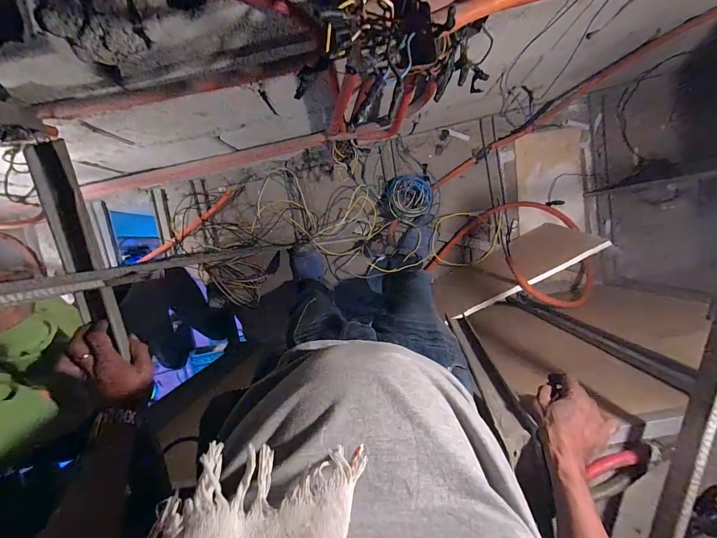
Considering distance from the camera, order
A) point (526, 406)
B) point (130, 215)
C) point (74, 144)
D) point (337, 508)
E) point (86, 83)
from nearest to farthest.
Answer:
point (337, 508) → point (526, 406) → point (86, 83) → point (74, 144) → point (130, 215)

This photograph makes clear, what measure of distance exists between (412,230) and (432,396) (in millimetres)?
1082

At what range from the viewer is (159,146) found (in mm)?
1033

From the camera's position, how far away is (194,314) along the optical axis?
1419mm

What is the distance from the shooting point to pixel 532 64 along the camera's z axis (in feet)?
3.139

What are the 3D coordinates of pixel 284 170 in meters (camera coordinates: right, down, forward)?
(-0.319, -0.430, 1.438)

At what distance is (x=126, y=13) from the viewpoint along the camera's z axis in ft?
1.742

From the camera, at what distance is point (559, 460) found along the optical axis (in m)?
0.477

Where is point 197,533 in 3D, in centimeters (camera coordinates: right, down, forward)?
(-7.4, 12.1, 15.2)

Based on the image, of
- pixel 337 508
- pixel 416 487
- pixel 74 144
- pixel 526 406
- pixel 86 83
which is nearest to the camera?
pixel 337 508

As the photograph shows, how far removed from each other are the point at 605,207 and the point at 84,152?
191.3cm

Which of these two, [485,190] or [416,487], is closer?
[416,487]

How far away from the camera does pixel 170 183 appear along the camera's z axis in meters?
1.478

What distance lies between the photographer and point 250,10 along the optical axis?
1.733 feet

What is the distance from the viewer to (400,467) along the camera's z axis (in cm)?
25.7

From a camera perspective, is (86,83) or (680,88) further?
(680,88)

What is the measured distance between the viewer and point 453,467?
0.852ft

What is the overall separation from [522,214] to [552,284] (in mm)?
349

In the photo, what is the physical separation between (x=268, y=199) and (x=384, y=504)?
1.354m

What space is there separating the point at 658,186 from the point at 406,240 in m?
1.053

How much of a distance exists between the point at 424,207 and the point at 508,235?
0.394 m

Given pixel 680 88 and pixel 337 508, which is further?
pixel 680 88

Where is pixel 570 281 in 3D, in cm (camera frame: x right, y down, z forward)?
(92.8, 5.3, 144.9)
